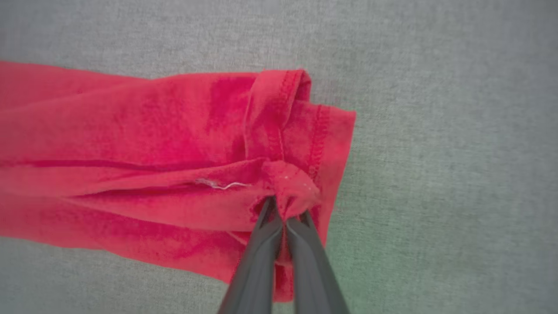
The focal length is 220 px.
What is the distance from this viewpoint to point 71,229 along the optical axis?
0.431 feet

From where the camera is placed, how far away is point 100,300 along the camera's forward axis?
14.2cm

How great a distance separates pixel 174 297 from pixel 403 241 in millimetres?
144

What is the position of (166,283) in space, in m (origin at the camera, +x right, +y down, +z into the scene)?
(-0.071, 0.081, 0.135)

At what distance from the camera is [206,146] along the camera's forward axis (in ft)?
0.39

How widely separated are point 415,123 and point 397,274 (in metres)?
0.09

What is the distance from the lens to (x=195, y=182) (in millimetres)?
118

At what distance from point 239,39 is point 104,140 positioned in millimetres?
101

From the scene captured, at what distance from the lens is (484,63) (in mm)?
120

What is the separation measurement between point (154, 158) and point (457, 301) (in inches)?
7.54

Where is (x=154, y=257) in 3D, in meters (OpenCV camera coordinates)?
(-0.075, 0.061, 0.128)

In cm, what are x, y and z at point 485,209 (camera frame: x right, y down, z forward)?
(11.6, 3.0, 11.5)

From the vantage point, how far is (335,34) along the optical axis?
4.96 inches

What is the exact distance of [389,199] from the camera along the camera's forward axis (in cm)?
11.8

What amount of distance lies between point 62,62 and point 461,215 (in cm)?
26.9

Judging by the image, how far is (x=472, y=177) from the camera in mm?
116

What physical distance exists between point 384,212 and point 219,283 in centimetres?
10.7

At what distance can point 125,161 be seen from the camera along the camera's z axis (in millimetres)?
125
